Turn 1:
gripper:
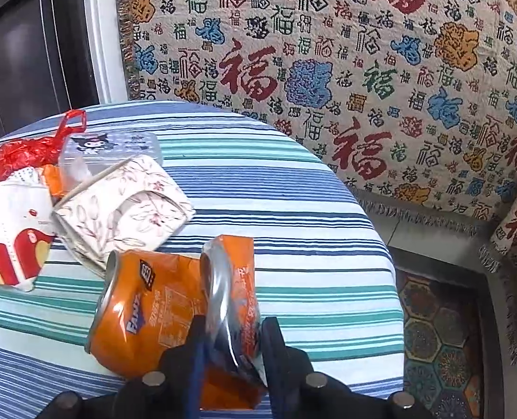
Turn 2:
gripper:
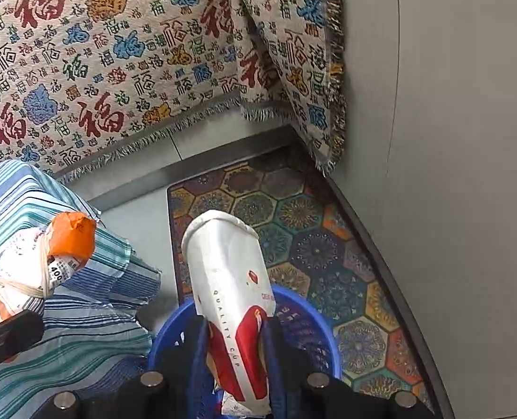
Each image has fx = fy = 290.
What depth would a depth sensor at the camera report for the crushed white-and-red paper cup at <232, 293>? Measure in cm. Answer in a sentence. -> The range from the camera to the crushed white-and-red paper cup at <232, 293> is 10.0 cm.
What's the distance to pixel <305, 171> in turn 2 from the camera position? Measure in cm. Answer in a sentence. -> The distance between the lens and pixel <305, 171> in turn 2 is 88.2 cm.
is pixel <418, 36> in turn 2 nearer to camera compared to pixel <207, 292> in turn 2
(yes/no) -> No
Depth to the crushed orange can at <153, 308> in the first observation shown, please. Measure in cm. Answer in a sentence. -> The camera sees the crushed orange can at <153, 308> in the first observation shown at a depth of 10.3 cm.
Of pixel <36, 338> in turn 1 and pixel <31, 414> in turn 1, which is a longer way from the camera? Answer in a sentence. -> Out of pixel <36, 338> in turn 1 and pixel <31, 414> in turn 1, the one further from the camera is pixel <36, 338> in turn 1.
